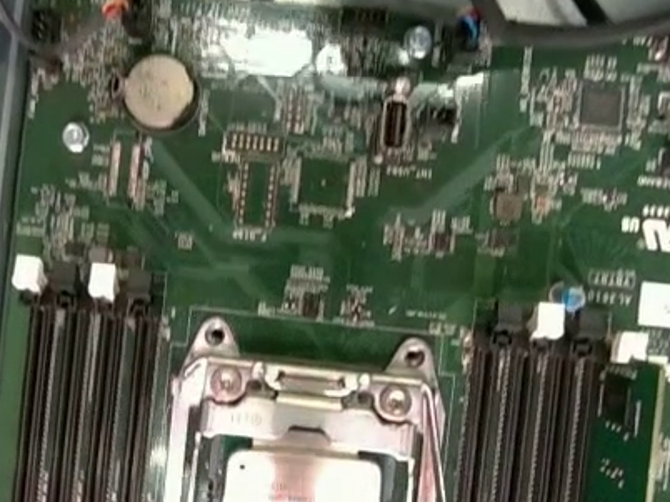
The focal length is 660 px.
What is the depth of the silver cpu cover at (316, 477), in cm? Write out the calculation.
Physical size ≈ 7.5 cm
Edges: (166, 465), (435, 488)
Apparent size = √((435 − 166)² + (488 − 465)²) = 270 px
Depth = focal length × physical size / apparent size = 660 × 7.5 / 270 = 18.3 cm
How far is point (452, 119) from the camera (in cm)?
17.5
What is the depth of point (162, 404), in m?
0.187
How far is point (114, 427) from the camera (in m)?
0.187
